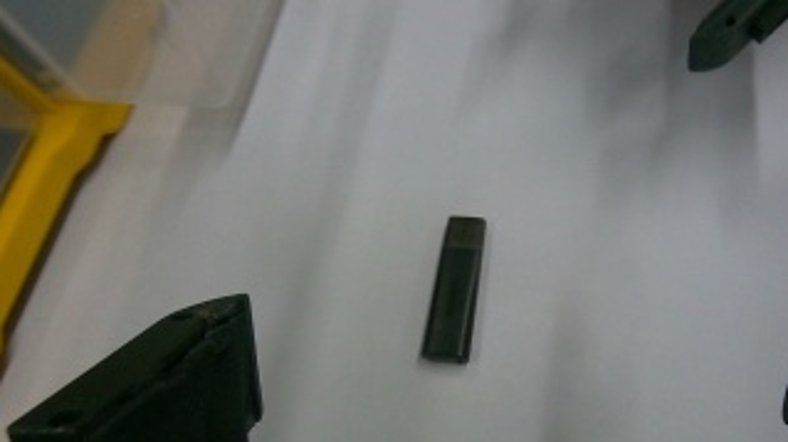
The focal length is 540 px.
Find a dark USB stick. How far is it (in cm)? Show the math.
Location: (450, 314)
Edges: (435, 286), (474, 291)
Size in pixels = sqrt((474 - 435)^2 + (291 - 286)^2) = 39 px
Physical size: about 1.5 cm
Depth = focal length * physical size / size in pixels = 540 * 1.5 / 39 = 20.8 cm
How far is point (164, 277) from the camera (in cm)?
23.3
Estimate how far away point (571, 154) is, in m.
0.238
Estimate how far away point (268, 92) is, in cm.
26.9
